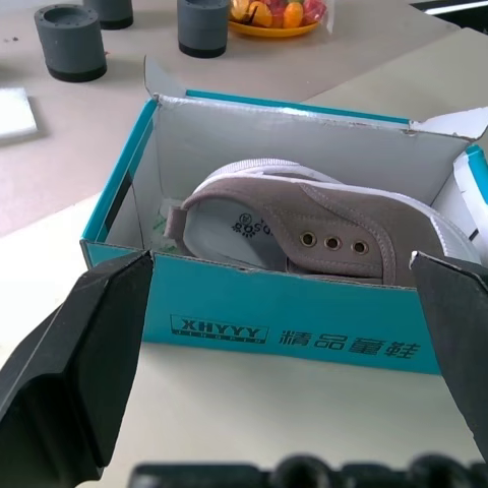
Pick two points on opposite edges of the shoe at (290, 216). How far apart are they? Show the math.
True size ~ 14.1 cm
Edges: (183, 203), (468, 240)
Apparent size = sqrt((468 - 183)**2 + (240 - 203)**2) = 287 px
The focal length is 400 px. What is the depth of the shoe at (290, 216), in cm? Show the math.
Distance from the camera = focal length * true size / apparent size = 400 * 14.1 / 287 = 19.7 cm
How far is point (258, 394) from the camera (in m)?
0.205
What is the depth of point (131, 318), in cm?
8.5
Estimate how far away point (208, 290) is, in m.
0.179
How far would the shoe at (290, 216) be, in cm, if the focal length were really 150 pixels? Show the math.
Distance from the camera = focal length * true size / apparent size = 150 * 14.1 / 287 = 7.4 cm
